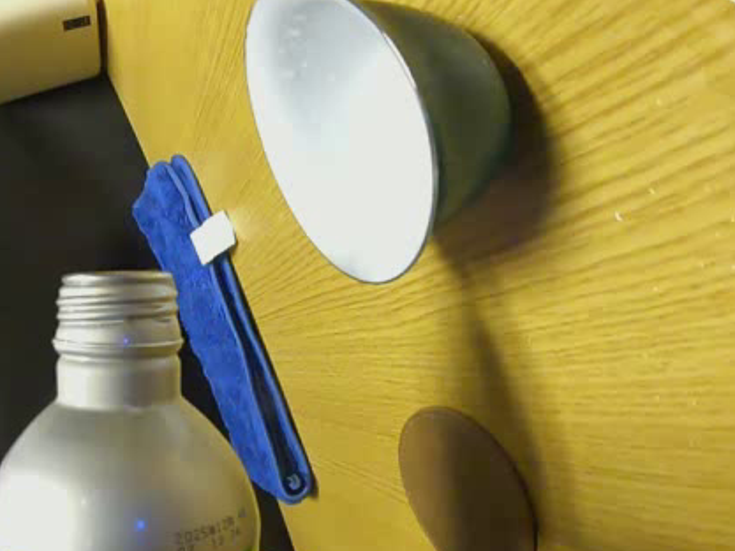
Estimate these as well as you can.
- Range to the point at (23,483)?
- Its depth is about 86 mm.
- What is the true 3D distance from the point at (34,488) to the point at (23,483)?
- Just about 3 mm.
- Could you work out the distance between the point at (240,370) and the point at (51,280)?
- About 234 mm, straight-line.
